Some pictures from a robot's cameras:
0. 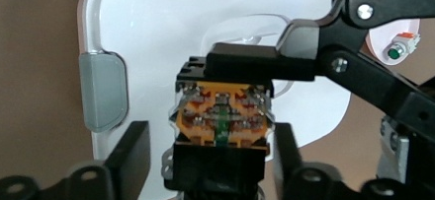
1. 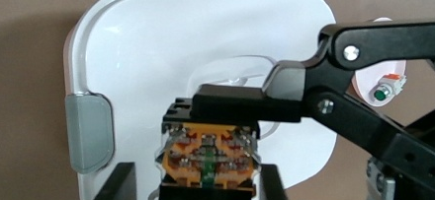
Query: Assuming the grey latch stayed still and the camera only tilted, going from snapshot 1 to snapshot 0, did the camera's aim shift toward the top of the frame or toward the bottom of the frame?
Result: toward the bottom of the frame
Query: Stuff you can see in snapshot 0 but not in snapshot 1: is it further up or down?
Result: down
